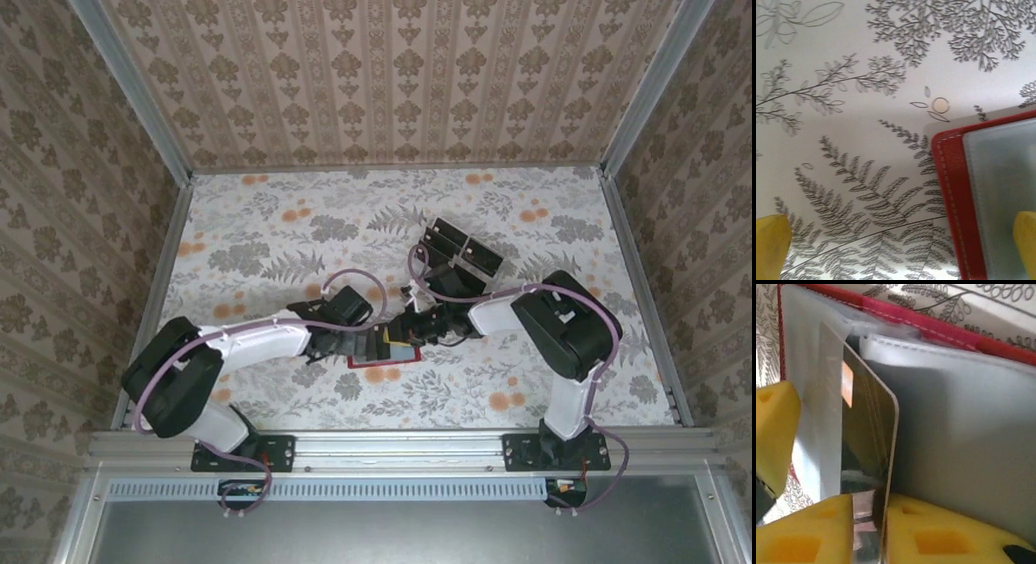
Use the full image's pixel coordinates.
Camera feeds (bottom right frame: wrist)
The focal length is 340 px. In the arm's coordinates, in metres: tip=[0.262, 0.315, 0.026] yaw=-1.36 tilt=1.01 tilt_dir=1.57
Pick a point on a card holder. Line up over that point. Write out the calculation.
Card holder: pixel (992, 433)
Going straight down, the gripper lands at: (868, 509)
Offset right in the image: about 0.030 m
Offset up in the image: about 0.031 m
Image right, in the arm's axes = (cos(yaw), sin(yaw)) = (cos(-1.36), sin(-1.36)) = (0.209, -0.978)
Image up, in the arm's axes = (-sin(yaw), cos(yaw)) = (0.978, 0.209)
Move = offset right * image right + offset up * image up = 0.030 * (0.209, -0.978) + 0.031 * (0.978, 0.209) = (0.037, -0.023) m
Goal = tip + move = (0.262, 0.315) + (0.037, -0.023) = (0.299, 0.292) m
Length of the move = sqrt(0.037^2 + (-0.023)^2) = 0.044 m
Lined up before the move (within 0.02 m)? 0.044 >= 0.02, so no
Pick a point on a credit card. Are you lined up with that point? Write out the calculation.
Credit card: pixel (868, 423)
Going straight down, the gripper lands at: (868, 509)
Offset right in the image: about 0.000 m
Offset up in the image: about 0.025 m
Image right, in the arm's axes = (cos(yaw), sin(yaw)) = (cos(-1.36), sin(-1.36)) = (0.209, -0.978)
Image up, in the arm's axes = (-sin(yaw), cos(yaw)) = (0.978, 0.209)
Move = offset right * image right + offset up * image up = 0.000 * (0.209, -0.978) + 0.025 * (0.978, 0.209) = (0.024, 0.005) m
Goal = tip + move = (0.262, 0.315) + (0.024, 0.005) = (0.286, 0.320) m
Length of the move = sqrt(0.024^2 + 0.005^2) = 0.025 m
Lined up (within 0.02 m)? 0.025 >= 0.02, so no
